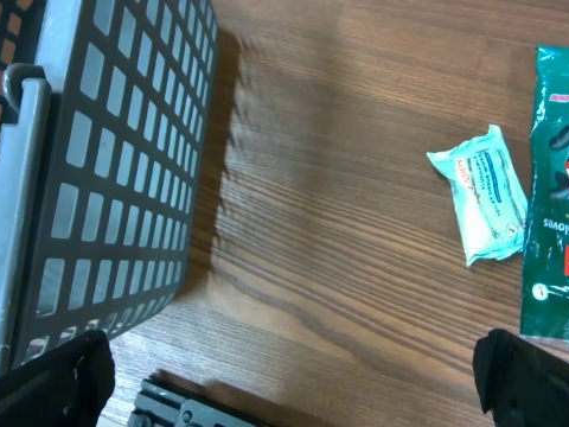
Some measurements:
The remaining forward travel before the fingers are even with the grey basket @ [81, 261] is 0.100 meters.
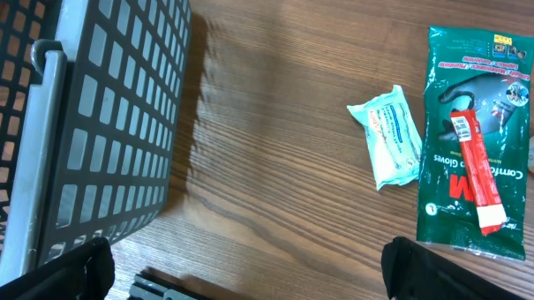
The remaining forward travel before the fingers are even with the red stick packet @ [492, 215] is 0.204 meters.
